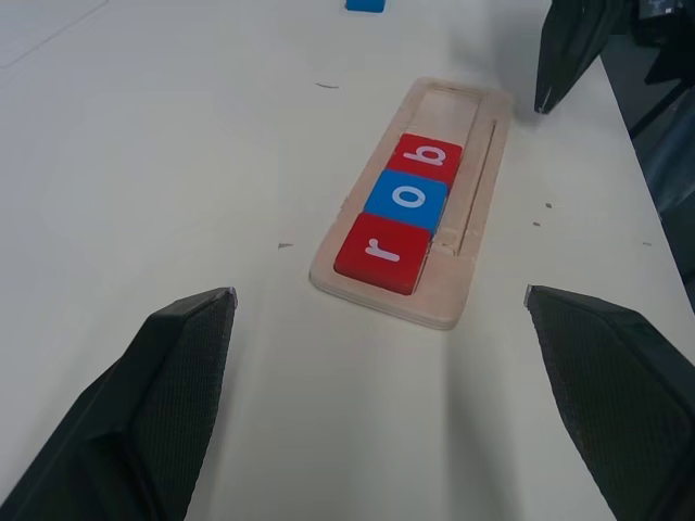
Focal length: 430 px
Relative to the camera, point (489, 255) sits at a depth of 174mm.
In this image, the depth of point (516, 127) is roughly 227mm.
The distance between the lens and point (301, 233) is 180mm.
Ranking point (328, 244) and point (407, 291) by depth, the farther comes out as point (328, 244).
